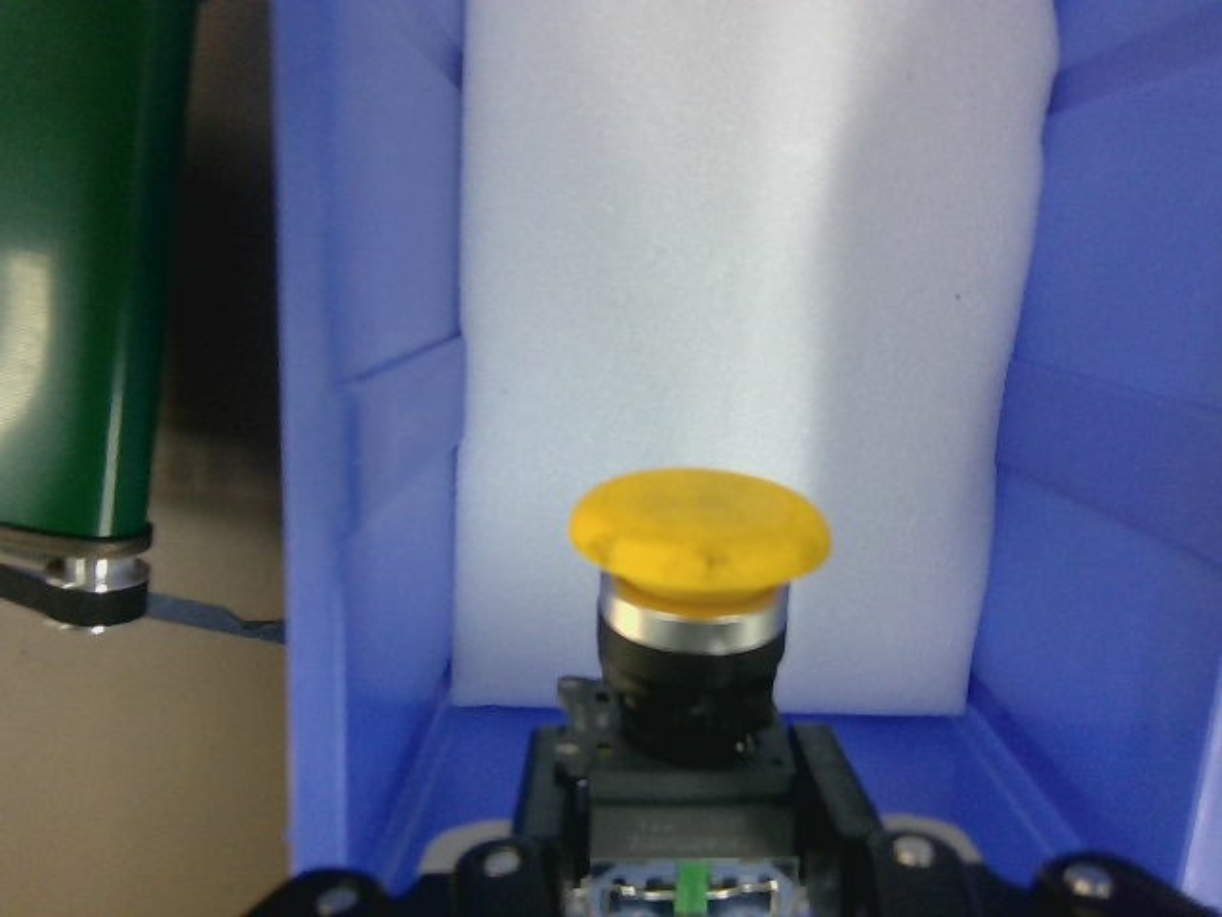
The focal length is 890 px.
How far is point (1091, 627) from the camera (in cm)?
23.1
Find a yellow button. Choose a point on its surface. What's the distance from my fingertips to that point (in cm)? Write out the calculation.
Where the fingertips would meet: pixel (680, 778), depth: about 16.0 cm
Yellow button: pixel (684, 533), depth: about 13.5 cm
Ahead = object depth - fingertip depth = 13.5 - 16.0 = -2.5 cm
Right of the fingertips: about -0.1 cm
Down from the fingertips: about -4.6 cm
Total distance = sqrt(ahead^2 + right^2 + down^2) = sqrt((-2.5)^2 + (-0.1)^2 + (-4.6)^2) = 5.2 cm
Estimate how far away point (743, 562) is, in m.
0.133
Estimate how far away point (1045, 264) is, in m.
0.256
